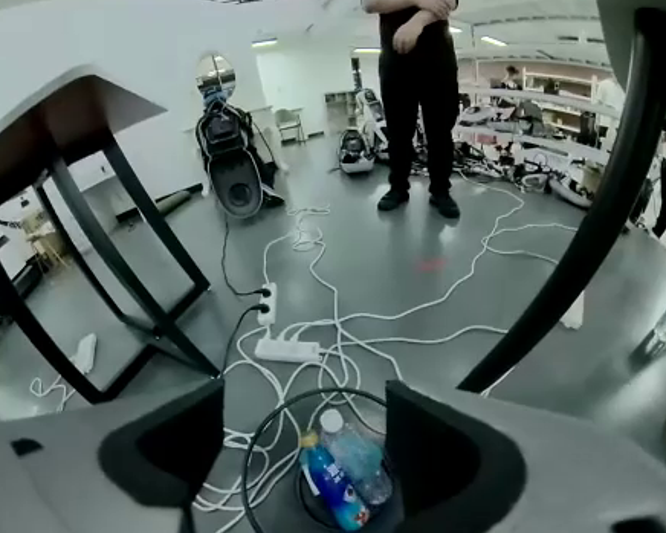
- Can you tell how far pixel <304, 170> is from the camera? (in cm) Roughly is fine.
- I'd say 251 cm.
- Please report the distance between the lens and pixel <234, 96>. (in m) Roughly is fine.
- I'd say 2.21 m.
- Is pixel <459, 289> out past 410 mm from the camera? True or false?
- true
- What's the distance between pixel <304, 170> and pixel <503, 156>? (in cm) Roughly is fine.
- I'd say 254 cm.
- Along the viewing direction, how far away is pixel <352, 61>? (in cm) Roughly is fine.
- Around 490 cm.
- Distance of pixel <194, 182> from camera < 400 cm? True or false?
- true
